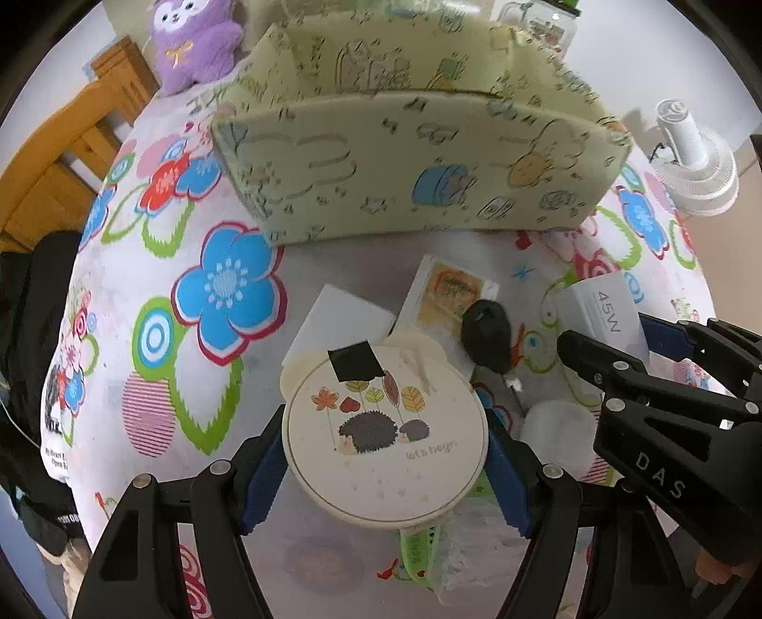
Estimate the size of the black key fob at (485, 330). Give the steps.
Physical size ≈ 3.2 cm
Endpoints: (485, 299), (486, 367)
Size in pixels = √((486 - 485)² + (367 - 299)²) = 68 px
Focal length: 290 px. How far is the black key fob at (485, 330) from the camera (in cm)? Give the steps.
Depth = focal length · physical size / size in pixels = 290 · 3.2 / 68 = 13.6 cm
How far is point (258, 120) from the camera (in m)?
0.076
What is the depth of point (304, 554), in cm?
12.9
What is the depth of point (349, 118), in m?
0.082
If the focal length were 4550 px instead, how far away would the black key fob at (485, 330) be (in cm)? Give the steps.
Depth = focal length · physical size / size in pixels = 4550 · 3.2 / 68 = 214.1 cm
